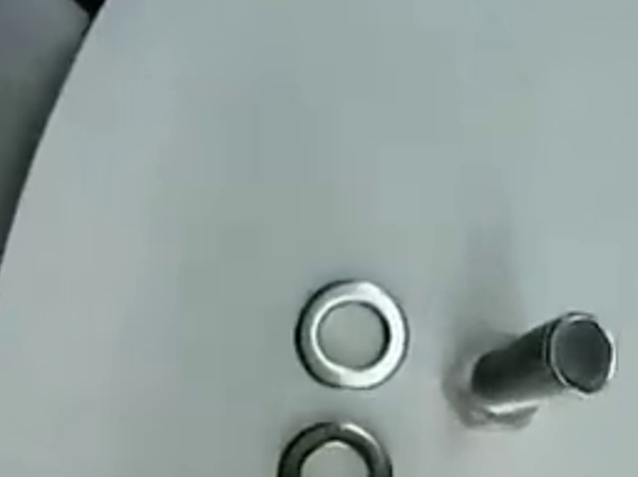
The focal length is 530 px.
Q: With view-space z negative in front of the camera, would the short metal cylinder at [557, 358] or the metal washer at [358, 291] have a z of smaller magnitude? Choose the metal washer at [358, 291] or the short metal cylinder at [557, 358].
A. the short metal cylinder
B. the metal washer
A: A
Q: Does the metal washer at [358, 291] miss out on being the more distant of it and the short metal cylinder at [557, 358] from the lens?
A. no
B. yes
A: A
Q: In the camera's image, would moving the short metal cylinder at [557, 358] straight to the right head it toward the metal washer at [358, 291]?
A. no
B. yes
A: A
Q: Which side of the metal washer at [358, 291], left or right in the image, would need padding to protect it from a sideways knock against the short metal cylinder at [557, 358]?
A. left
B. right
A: B
